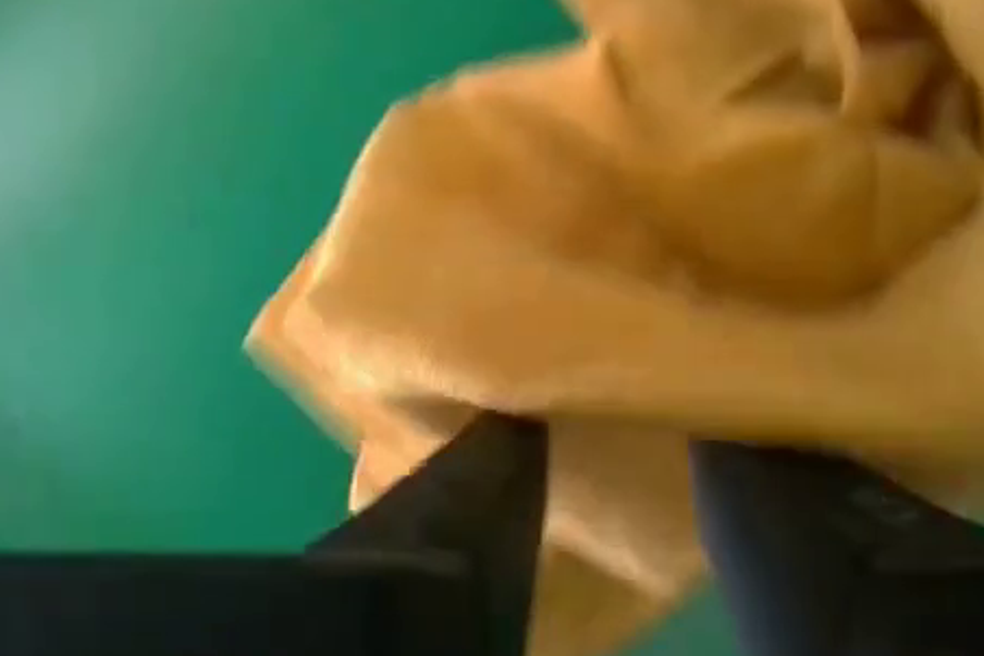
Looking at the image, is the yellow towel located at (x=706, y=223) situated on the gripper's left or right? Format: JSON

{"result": "right"}

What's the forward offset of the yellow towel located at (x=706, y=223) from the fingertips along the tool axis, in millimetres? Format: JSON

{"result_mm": 5}

